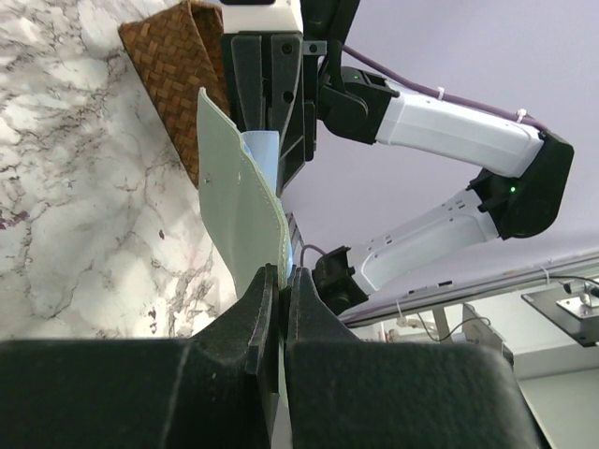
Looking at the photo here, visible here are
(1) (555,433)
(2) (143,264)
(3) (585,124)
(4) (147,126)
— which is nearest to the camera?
(2) (143,264)

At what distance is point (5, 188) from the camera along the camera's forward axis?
0.210 meters

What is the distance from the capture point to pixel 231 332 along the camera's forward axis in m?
0.081

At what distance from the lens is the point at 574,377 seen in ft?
9.147

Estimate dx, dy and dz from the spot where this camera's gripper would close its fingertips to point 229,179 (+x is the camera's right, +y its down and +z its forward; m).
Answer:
(-0.030, -0.044, 0.038)

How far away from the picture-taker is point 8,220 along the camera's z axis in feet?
0.679

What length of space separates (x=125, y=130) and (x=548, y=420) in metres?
3.284

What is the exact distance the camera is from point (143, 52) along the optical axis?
1.218ft

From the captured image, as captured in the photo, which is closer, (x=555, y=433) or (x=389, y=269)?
(x=389, y=269)

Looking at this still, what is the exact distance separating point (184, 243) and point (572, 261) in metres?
0.832

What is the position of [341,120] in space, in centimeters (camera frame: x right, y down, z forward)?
(3.8, -10.7, 36.0)

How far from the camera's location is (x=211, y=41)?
460 millimetres

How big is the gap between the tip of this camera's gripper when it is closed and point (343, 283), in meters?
0.374

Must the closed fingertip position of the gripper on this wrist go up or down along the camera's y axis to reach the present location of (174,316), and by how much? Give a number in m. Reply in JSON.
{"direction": "down", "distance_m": 0.061}

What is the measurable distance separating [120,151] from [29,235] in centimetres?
12.6

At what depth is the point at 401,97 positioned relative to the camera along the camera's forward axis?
0.358 meters

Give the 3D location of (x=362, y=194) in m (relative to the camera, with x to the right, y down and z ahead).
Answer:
(0.134, -0.078, 0.819)

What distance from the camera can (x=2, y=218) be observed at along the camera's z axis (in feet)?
0.668

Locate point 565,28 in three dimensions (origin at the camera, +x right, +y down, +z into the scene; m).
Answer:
(0.459, -0.350, 0.633)

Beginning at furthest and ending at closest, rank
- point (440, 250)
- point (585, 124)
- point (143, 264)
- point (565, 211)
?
point (565, 211)
point (585, 124)
point (440, 250)
point (143, 264)

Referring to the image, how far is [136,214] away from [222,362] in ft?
1.020

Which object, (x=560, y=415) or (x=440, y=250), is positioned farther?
(x=560, y=415)

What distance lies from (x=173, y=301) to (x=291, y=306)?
27.0cm

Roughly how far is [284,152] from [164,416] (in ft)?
0.861

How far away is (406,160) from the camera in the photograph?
77.8 centimetres

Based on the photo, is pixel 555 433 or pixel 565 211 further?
pixel 555 433

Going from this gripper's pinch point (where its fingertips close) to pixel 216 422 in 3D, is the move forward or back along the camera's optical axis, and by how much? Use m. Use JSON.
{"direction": "back", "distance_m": 0.097}
